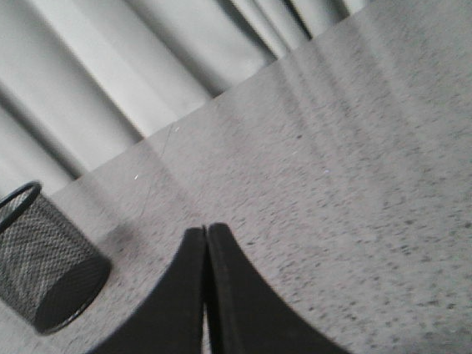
Is the gripper going to be short of the bucket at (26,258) even after moving 10 centimetres in the direction it points? Answer yes or no.
yes
Relative to the claw's center line in the wrist camera, how far up or down is the bucket, in cm?
11.8 down
How much do the fingers need to go left or right to get in line with the bucket, in cm?
13.5 to the left
